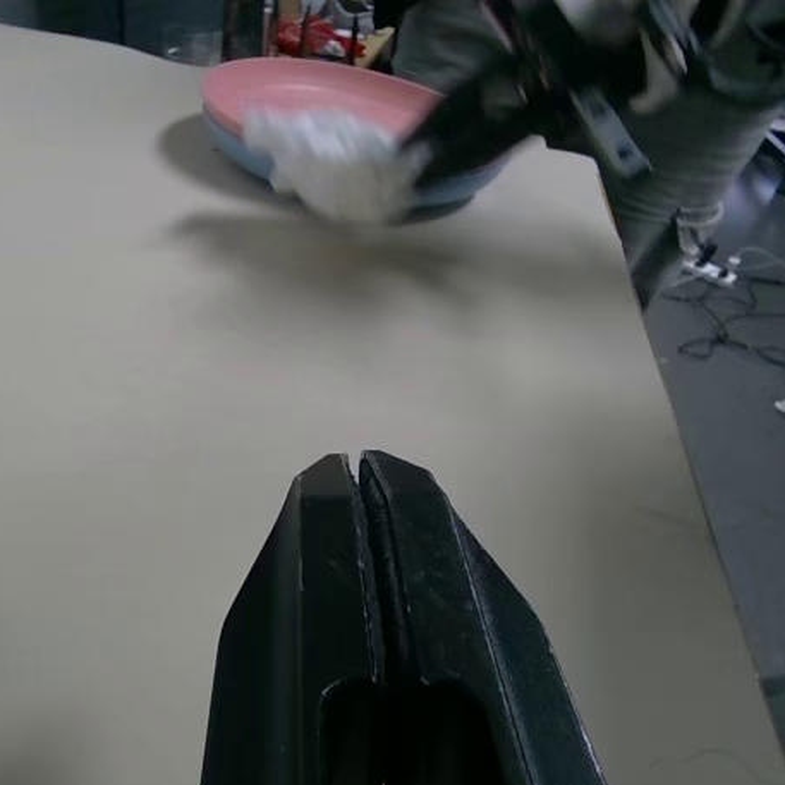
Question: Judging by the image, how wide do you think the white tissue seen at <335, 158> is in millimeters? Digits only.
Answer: 46

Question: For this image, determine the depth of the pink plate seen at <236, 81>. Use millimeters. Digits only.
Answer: 439

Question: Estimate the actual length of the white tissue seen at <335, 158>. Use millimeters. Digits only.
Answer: 91

